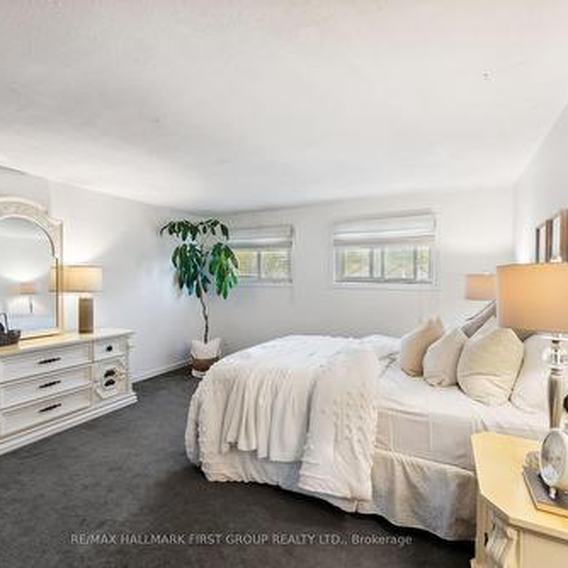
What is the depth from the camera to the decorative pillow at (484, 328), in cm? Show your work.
Edges: (470, 339), (498, 320)
True span parallel to the image plane ≈ 21.6 cm
Span in pixels = √((498 - 470)² + (339 - 320)²) = 34 px
Focal length ≈ 360 px
Distance = focal length · true span / span in pixels = 360 · 21.6 / 34 = 228.7 cm
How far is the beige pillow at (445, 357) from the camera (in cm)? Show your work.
Edges: (452, 328), (437, 386)
True span parallel to the image plane ≈ 36.4 cm
Span in pixels = √((452 - 437)² + (386 - 328)²) = 60 px
Distance = focal length · true span / span in pixels = 360 · 36.4 / 60 = 218.4 cm
